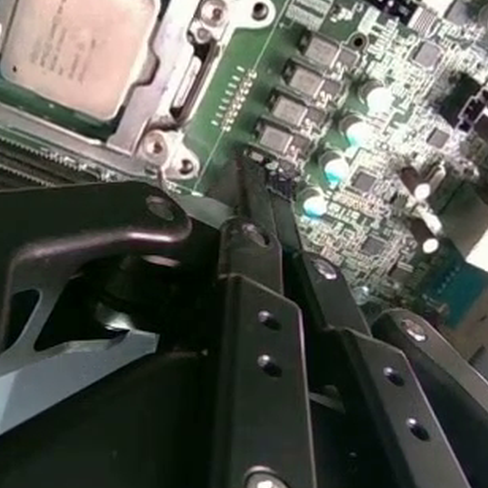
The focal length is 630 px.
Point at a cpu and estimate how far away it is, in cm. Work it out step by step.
Pixel: (80, 30)
Opposite edges: (16, 9), (143, 60)
Size in the image = √((143 - 16)² + (60 - 9)²) = 137 px
Actual size ≈ 3.9 cm
Distance from the camera = focal length × actual size / size in the image = 630 × 3.9 / 137 = 17.9 cm
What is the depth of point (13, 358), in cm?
9.3
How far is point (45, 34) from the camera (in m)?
0.185
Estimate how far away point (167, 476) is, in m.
0.070
